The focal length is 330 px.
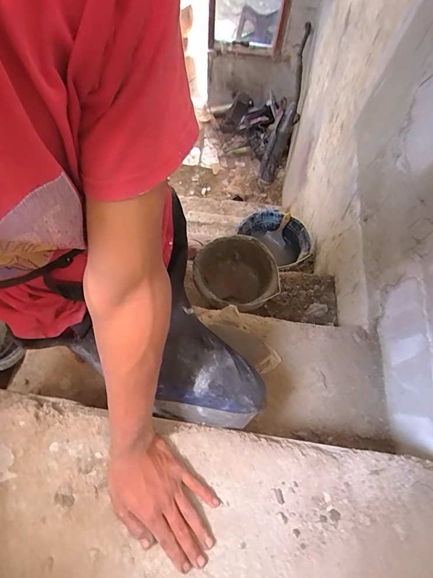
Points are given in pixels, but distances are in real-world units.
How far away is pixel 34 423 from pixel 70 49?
1.669 feet

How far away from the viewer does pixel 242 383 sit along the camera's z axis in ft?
1.754

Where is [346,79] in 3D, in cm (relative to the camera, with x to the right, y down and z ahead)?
(54.5, -87.7, 136.7)

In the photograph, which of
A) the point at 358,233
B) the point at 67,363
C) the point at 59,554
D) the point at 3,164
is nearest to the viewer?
the point at 3,164

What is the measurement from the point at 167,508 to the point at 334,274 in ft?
3.083

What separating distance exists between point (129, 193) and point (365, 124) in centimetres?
111.8

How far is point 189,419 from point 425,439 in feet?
1.474

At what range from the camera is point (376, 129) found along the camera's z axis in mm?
1020

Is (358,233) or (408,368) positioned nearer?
(408,368)

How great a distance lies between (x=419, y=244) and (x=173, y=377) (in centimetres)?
59.6

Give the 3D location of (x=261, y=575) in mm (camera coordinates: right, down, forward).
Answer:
(61, 387, 441)

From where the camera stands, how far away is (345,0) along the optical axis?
62.42 inches

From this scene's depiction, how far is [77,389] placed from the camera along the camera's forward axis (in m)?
0.744

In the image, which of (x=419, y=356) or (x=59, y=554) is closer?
(x=59, y=554)

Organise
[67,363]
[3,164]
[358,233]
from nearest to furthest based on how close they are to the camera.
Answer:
[3,164] < [67,363] < [358,233]

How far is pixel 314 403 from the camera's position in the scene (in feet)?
2.477

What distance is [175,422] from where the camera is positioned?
0.536m

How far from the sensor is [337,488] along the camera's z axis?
1.580 feet

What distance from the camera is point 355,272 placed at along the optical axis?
0.992 m

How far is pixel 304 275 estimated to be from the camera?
116.9 centimetres

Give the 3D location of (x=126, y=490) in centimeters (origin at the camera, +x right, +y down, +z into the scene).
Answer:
(-11.9, 26.7, 43.2)

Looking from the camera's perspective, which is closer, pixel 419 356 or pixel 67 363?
pixel 419 356

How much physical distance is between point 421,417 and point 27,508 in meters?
0.683
